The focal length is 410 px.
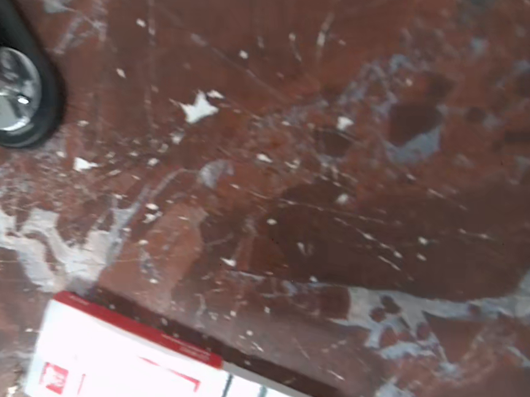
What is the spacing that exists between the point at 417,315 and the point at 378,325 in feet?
0.043

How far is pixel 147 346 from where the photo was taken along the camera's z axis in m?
0.145

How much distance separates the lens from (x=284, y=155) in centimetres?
15.7

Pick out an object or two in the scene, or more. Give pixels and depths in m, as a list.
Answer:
- table (495, 171): 0.159 m

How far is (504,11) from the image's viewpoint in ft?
0.519

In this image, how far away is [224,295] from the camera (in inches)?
6.17

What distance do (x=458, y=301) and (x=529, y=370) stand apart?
0.031 meters

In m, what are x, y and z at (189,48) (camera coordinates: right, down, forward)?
(-0.029, -0.052, 0.155)

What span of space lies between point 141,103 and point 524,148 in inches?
5.18

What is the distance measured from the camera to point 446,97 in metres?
0.158

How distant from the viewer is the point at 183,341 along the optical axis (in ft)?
0.506

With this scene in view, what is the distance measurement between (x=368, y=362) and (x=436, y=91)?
0.091 m

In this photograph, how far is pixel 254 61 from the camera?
0.156m

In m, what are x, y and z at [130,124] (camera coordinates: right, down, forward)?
(-0.053, -0.027, 0.154)

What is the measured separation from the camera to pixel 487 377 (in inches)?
6.32
